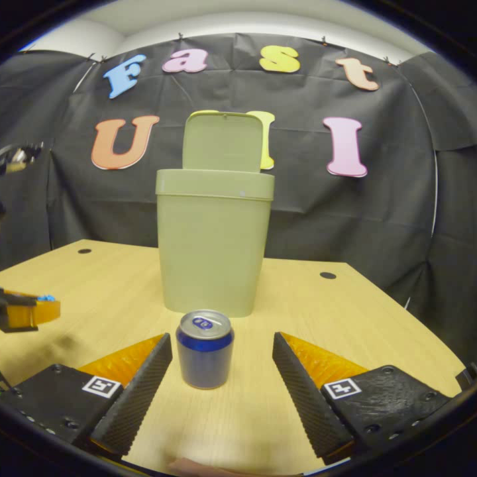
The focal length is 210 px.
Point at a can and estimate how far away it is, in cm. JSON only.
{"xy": [205, 330], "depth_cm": 19.6}
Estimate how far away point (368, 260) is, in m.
0.733
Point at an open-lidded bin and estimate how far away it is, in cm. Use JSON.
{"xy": [216, 193], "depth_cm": 32.3}
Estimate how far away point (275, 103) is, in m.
0.675
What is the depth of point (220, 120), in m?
0.440
